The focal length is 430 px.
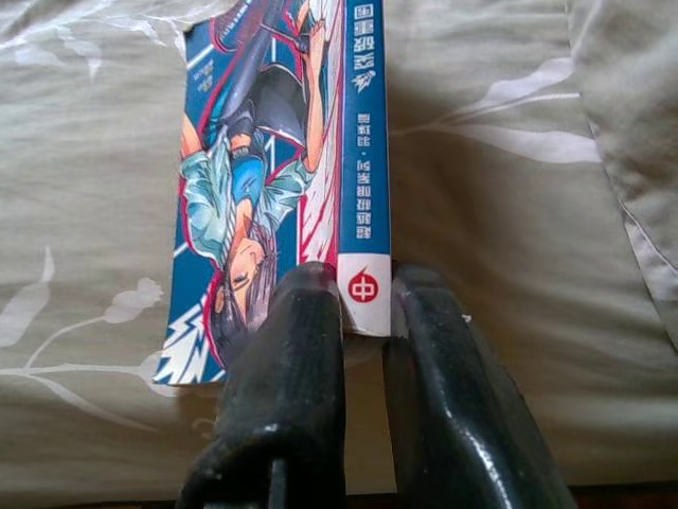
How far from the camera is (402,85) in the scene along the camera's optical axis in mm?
220

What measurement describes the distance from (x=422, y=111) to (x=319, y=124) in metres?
0.089

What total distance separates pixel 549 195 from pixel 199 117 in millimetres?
181

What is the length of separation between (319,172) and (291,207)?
0.075 feet

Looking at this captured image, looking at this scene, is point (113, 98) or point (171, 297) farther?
point (113, 98)

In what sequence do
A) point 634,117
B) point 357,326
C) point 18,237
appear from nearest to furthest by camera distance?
point 357,326 < point 634,117 < point 18,237

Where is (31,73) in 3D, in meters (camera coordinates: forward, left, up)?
(0.268, 0.192, 0.111)

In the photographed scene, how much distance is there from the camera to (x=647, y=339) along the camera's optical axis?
0.165 m

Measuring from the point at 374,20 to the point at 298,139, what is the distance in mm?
57

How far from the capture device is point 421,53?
8.89 inches

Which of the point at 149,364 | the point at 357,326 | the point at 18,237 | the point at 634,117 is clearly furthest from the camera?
the point at 18,237

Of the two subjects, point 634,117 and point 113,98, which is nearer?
point 634,117

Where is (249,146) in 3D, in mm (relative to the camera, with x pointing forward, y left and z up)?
(190, 39, 46)

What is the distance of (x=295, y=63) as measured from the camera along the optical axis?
0.563ft

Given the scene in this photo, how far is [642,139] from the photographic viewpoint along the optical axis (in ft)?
0.528

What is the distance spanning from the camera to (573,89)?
198 millimetres

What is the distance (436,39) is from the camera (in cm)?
22.8

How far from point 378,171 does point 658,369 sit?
0.150 metres

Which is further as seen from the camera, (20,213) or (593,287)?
(20,213)

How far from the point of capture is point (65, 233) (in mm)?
222

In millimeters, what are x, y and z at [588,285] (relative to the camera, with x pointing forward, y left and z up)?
(173, -104, -15)

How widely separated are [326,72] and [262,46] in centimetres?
9.0

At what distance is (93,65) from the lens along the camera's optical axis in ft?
0.861
